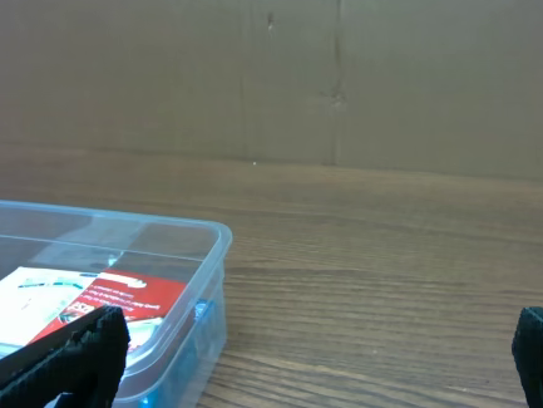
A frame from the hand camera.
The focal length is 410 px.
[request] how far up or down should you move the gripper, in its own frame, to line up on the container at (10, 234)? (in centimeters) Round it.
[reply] down by 12 centimetres
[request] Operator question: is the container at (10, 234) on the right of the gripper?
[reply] no
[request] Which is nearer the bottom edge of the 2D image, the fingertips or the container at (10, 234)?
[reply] the fingertips
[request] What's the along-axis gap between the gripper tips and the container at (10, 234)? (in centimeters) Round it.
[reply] approximately 22 centimetres
